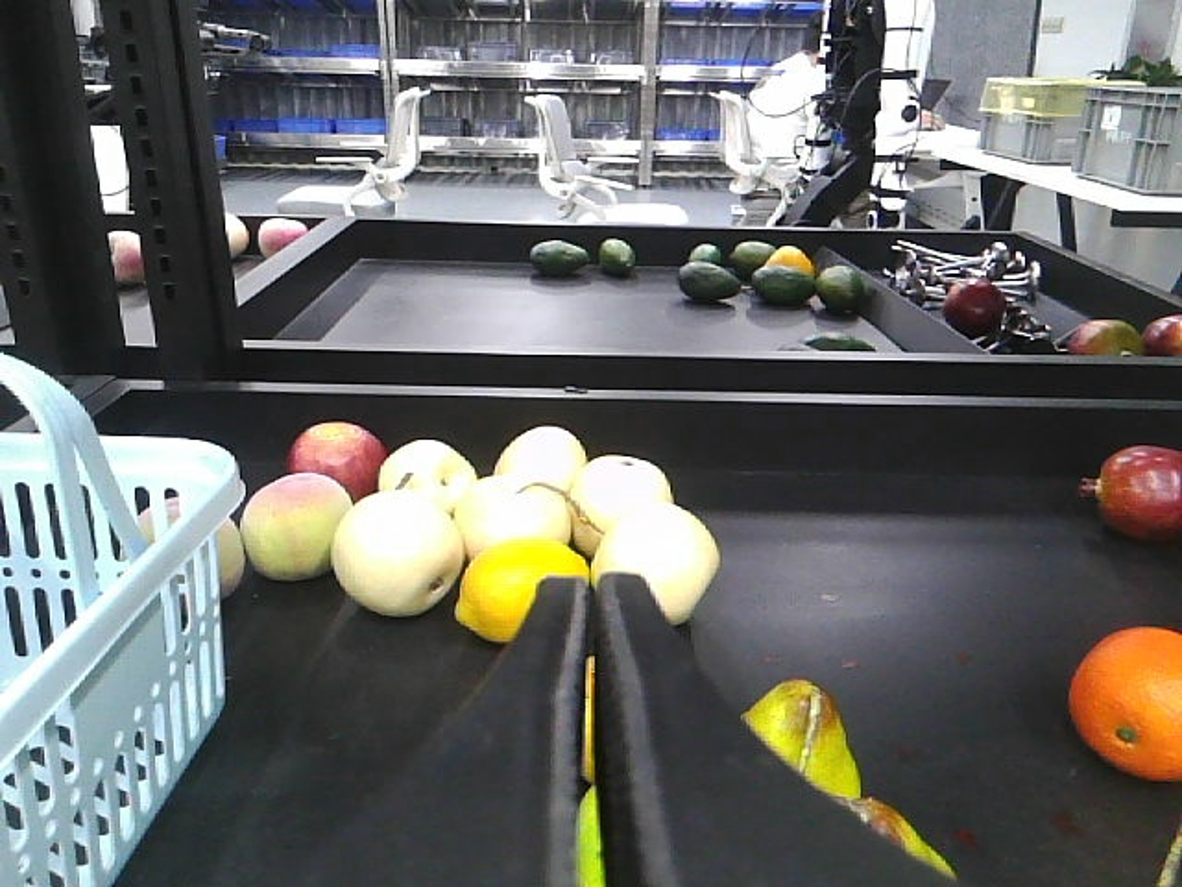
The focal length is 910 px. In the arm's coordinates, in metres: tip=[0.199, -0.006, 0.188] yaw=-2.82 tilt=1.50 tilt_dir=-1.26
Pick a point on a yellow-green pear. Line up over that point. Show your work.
Yellow-green pear: pixel (795, 719)
Where the gripper would land: below the image
Error right in the image ~ 0.109 m
Error up in the image ~ 0.214 m
Image right, in the arm's axes = (cos(yaw), sin(yaw)) = (cos(-2.82), sin(-2.82)) = (-0.949, -0.316)
Image up, in the arm's axes = (-sin(yaw), cos(yaw)) = (0.316, -0.949)
Move = error right * image right + error up * image up = 0.109 * (-0.949, -0.316) + 0.214 * (0.316, -0.949) = (-0.036, -0.238) m
Goal = tip + move = (0.199, -0.006) + (-0.036, -0.238) = (0.163, -0.244) m
Distance to move = sqrt((-0.036)**2 + (-0.238)**2) = 0.241 m
Lined up before moving (within 0.02 m)? 0.241 >= 0.02, so no
